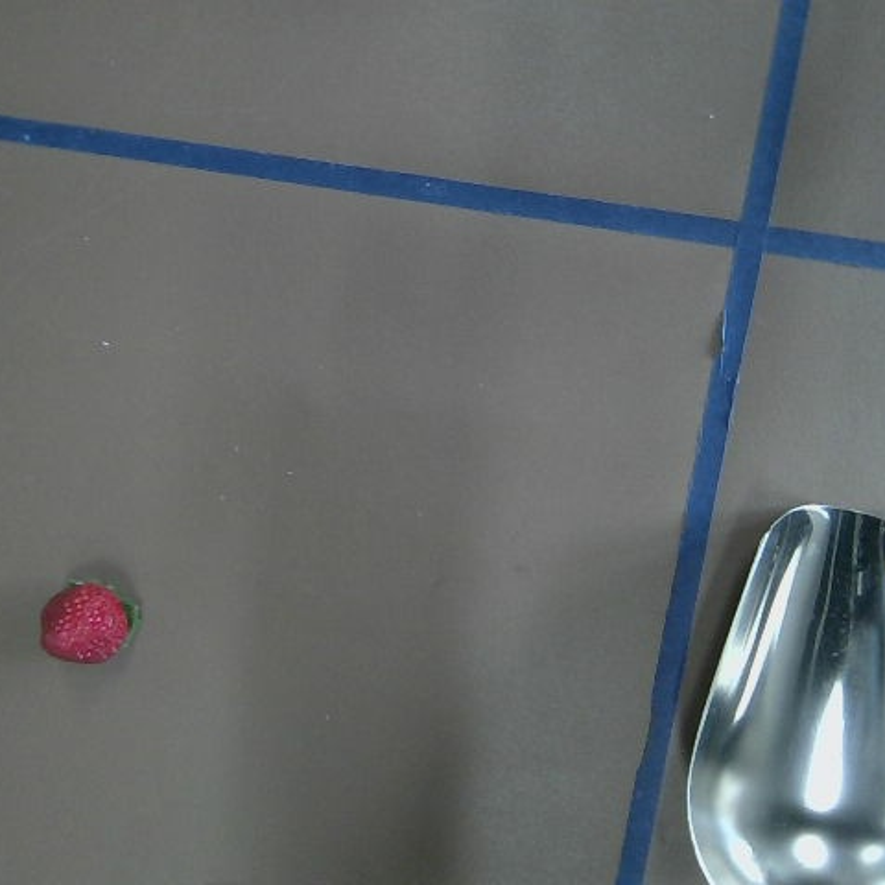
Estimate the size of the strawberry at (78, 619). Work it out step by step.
Physical size ~ 3.2 cm
Edge pixels: (51, 601), (121, 648)
Size in pixels = sqrt((121 - 51)**2 + (648 - 601)**2) = 84 px
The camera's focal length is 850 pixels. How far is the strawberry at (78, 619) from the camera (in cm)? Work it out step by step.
Distance = focal length * physical size / size in pixels = 850 * 3.2 / 84 = 32.4 cm
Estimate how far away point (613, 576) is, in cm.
32.2
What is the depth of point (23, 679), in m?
0.347
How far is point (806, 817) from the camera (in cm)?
30.0
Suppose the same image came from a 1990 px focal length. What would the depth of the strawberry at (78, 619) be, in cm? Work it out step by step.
Distance = focal length * physical size / size in pixels = 1990 * 3.2 / 84 = 75.8 cm
